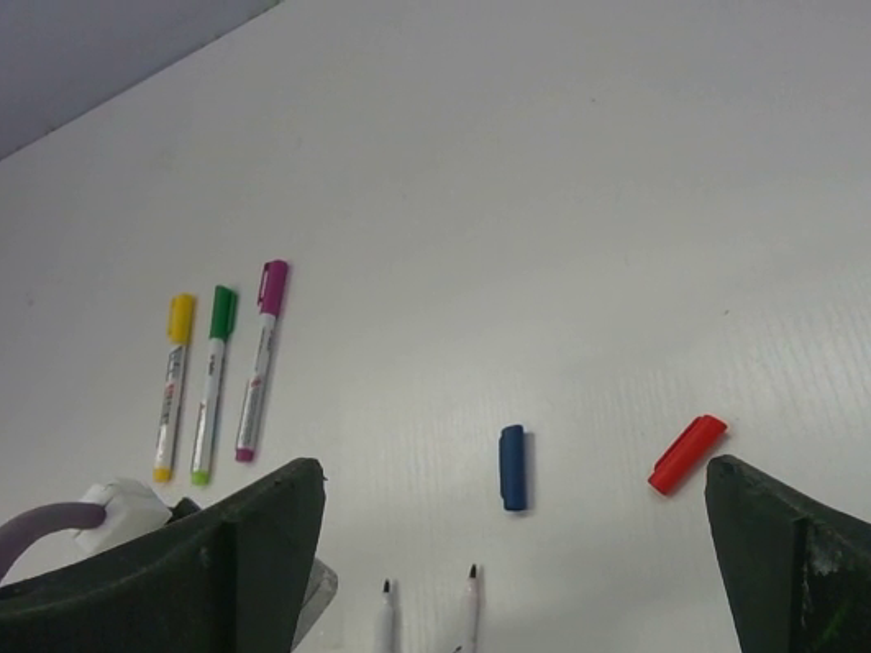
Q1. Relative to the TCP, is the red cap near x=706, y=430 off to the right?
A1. Yes.

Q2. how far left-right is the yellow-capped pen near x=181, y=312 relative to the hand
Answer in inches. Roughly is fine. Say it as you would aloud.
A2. Left by ten inches.

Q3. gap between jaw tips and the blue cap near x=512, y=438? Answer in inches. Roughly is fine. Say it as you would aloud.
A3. Seven inches.

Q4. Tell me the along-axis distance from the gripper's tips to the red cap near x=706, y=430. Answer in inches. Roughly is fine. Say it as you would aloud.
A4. Three inches.

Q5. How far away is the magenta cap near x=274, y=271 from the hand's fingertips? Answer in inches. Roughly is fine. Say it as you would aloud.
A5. Fourteen inches.

